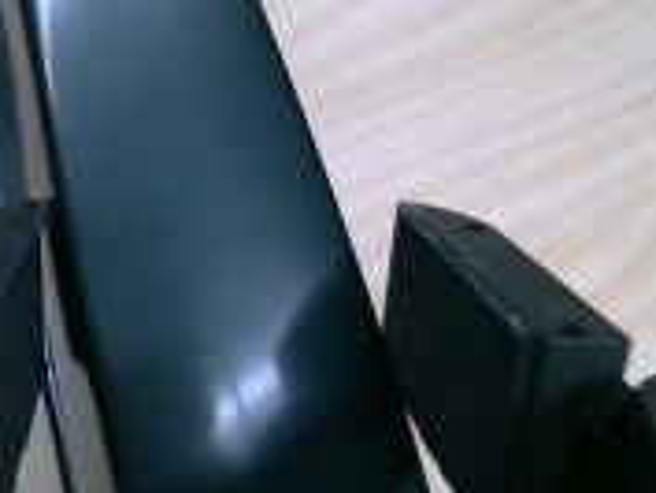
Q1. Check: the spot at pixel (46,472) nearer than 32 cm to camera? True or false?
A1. true

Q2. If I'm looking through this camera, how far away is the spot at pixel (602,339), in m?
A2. 0.080

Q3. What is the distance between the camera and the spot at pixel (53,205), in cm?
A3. 10.1

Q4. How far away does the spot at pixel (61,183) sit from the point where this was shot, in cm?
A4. 10.0

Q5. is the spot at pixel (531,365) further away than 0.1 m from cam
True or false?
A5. false

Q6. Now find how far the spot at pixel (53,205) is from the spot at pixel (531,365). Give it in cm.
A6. 6.0

